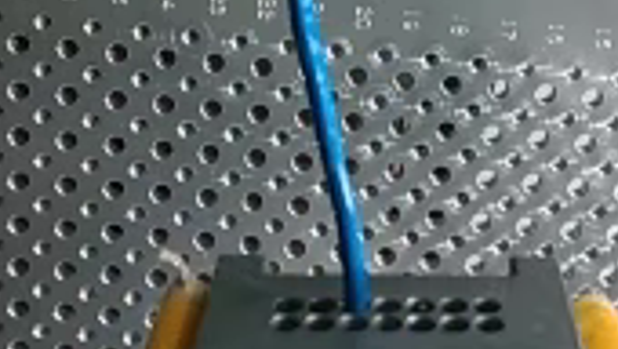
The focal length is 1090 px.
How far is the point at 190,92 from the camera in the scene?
461 mm

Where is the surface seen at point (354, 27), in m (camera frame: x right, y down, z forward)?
(0.019, -0.061, 0.449)

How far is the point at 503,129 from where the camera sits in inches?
18.07

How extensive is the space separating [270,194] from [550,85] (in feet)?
0.421

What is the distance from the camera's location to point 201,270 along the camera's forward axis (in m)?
0.486

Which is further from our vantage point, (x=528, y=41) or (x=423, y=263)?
(x=423, y=263)

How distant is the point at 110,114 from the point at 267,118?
0.214 feet

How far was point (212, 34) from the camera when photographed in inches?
17.81

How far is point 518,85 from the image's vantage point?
0.453 m

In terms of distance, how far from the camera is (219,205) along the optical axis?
47.6cm

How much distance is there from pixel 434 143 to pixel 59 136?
158 mm

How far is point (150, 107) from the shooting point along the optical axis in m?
0.463

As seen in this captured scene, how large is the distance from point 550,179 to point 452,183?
0.042m

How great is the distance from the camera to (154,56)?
0.457m

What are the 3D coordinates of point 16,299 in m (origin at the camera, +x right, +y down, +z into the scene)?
(-0.129, 0.055, 0.495)

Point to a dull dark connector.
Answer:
[383, 329]
